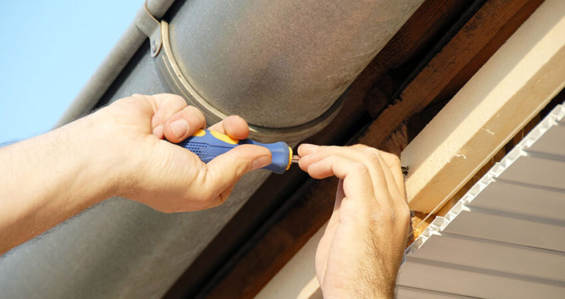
Tell me the distance from the camera to the gutter bracket at (216, 115).
Answer:
68.2 cm
Tell me the distance from the camera to the screwdriver.
Answer:
64.9 cm
Tell me the distance from the camera to the surface at (562, 231).
Answer:
67.8 cm
Tell me the distance from the camera to the surface at (564, 30).
Answer:
60.2 cm
Tell me the distance from the camera to the surface at (508, 74).
Answer:
63.2 cm
Tell me the distance from the camera to the surface at (454, 40).
Answer:
77.5 cm
So how far is the screwdriver at (226, 143) from the gutter bracket at (216, 115)?
Answer:
4.4 cm
